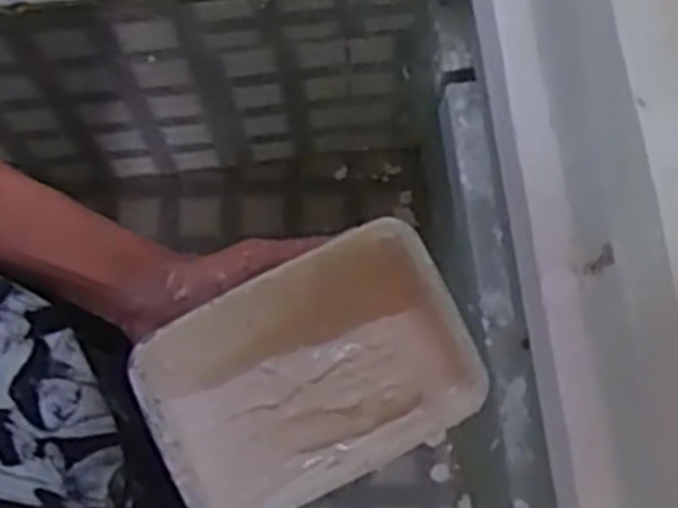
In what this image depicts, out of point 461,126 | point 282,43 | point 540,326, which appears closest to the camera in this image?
point 540,326

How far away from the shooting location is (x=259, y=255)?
0.54m

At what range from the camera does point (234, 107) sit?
1421 mm

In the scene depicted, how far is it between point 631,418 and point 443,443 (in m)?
0.81

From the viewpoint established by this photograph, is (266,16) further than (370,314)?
Yes

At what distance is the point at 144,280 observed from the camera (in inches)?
21.78

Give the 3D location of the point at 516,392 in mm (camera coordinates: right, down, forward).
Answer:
(182, 142, 1026)

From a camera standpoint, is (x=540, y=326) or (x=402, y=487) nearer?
(x=540, y=326)

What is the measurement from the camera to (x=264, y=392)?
1.812 feet

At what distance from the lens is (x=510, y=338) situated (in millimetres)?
1035

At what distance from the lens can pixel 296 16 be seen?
3.912 ft

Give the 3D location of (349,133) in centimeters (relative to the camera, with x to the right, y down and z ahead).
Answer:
(1.6, -18.5, 153.6)

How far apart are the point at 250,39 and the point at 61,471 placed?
838 mm

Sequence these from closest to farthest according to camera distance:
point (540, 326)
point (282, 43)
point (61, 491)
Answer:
1. point (61, 491)
2. point (540, 326)
3. point (282, 43)

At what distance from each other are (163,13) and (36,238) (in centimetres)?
64.4

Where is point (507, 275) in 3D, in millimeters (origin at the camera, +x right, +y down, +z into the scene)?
(175, 22, 1039)

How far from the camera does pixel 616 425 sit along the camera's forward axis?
727 millimetres

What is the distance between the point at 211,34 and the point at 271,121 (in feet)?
0.92

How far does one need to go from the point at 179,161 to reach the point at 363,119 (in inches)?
11.59

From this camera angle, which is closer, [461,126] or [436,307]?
[436,307]

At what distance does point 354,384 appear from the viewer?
21.77 inches

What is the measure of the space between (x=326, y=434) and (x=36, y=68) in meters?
0.81

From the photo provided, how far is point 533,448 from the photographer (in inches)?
39.31
